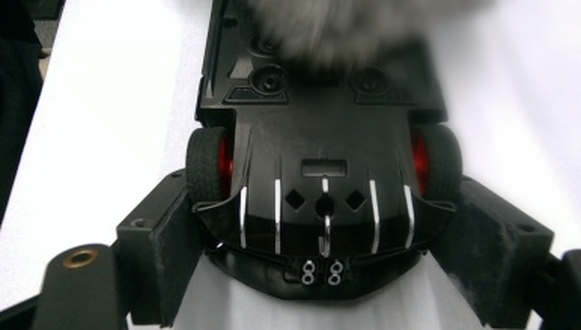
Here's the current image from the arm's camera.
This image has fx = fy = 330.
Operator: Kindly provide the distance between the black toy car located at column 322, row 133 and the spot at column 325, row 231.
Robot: 2.2 centimetres
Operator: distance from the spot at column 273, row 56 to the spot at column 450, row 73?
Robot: 8.8 centimetres
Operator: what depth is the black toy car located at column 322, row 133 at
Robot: 7.6 centimetres
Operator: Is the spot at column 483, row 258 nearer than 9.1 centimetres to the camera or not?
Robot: yes
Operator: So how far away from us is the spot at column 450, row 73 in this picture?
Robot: 13.6 centimetres
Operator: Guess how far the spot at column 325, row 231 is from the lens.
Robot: 6.8 centimetres
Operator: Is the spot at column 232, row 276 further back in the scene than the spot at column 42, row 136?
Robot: no
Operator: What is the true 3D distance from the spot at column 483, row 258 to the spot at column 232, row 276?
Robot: 6.0 centimetres
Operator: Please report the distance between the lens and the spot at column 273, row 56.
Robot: 8.4 centimetres
